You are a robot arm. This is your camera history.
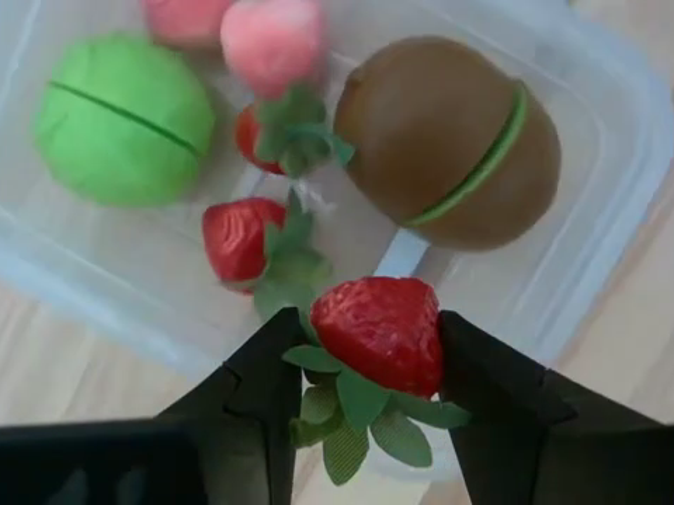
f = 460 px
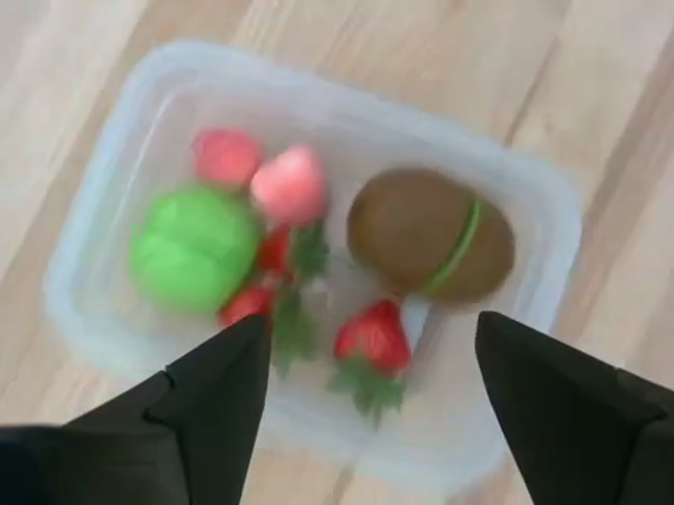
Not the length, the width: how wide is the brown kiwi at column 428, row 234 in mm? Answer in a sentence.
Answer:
The real width of the brown kiwi at column 428, row 234 is roughly 61 millimetres.
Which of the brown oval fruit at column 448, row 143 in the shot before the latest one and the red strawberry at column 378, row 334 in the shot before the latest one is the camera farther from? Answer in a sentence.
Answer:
When the brown oval fruit at column 448, row 143 in the shot before the latest one and the red strawberry at column 378, row 334 in the shot before the latest one are compared by camera distance, the farther is the brown oval fruit.
